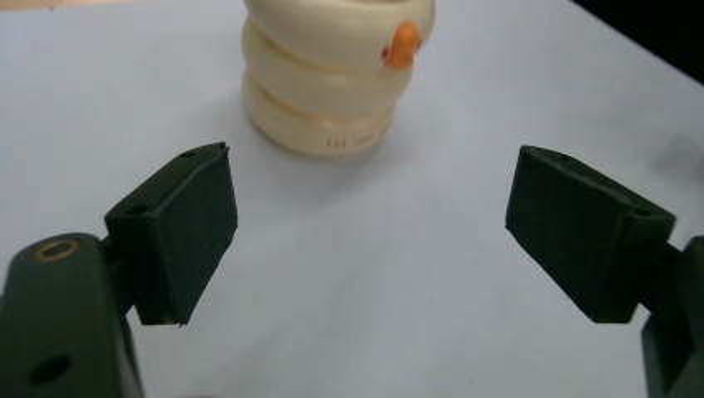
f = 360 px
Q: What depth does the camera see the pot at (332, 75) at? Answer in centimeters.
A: 18 centimeters
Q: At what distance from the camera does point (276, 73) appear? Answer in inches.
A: 7 inches
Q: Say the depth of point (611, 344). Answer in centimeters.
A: 20 centimeters
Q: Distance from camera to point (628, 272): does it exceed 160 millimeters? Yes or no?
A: no
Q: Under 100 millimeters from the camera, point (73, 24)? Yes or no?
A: no
